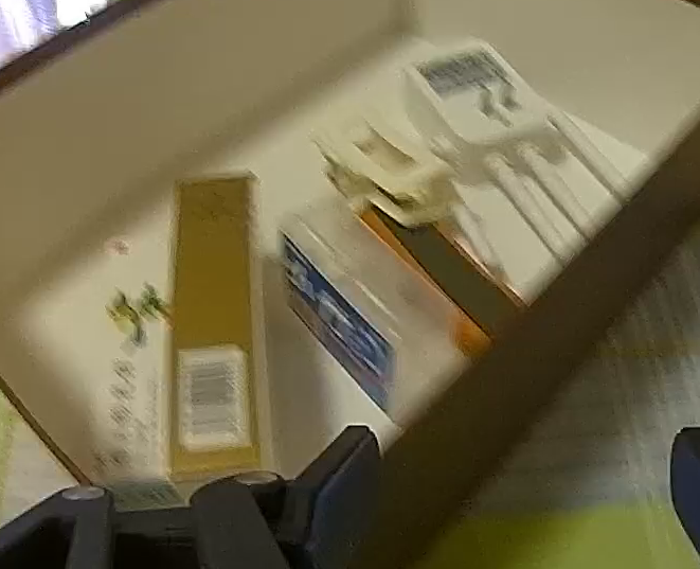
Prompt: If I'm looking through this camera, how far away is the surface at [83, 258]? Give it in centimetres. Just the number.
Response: 39.6

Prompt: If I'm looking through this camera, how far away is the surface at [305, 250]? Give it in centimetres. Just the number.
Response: 32.1

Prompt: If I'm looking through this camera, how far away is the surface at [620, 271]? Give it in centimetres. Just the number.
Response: 29.5

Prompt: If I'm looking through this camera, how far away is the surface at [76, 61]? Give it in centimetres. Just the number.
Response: 33.8

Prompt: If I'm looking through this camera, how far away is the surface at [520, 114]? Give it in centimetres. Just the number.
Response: 39.8

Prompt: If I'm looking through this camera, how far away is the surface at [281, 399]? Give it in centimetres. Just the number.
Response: 33.6

